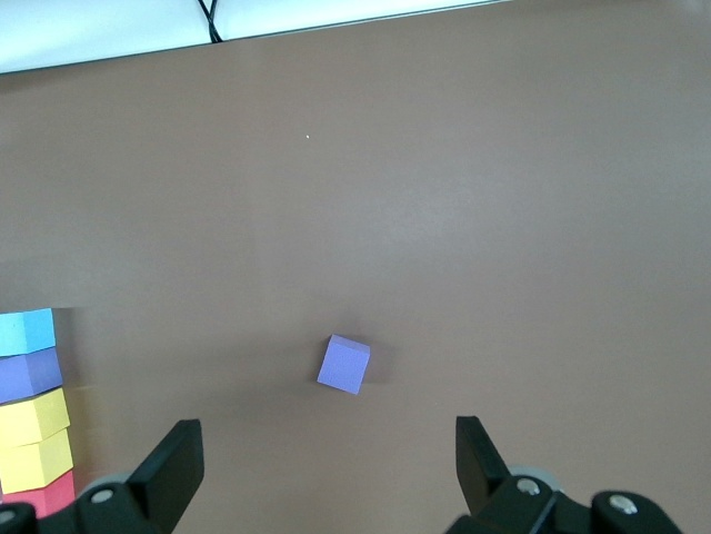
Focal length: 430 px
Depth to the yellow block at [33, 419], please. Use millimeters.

Approximately 604 mm.

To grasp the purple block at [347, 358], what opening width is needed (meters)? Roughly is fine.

0.06 m wide.

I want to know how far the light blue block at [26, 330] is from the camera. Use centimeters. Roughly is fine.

Somewhere near 61 cm.

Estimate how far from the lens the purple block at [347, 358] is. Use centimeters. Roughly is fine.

I'd estimate 60 cm.

